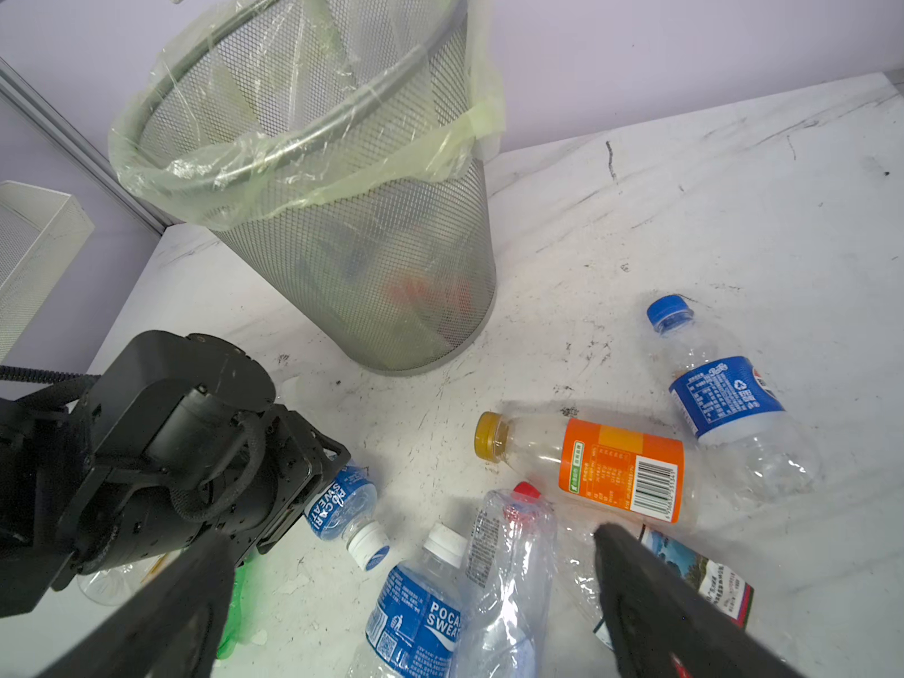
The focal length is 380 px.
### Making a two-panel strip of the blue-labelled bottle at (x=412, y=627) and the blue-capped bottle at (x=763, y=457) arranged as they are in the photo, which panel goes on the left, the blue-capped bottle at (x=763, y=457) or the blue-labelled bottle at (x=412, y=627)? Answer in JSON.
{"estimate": "the blue-labelled bottle"}

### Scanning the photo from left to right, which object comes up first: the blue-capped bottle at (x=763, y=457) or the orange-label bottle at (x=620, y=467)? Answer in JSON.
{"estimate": "the orange-label bottle"}

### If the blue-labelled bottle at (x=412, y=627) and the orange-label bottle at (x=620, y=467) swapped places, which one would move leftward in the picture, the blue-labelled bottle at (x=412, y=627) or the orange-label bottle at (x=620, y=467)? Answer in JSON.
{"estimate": "the orange-label bottle"}

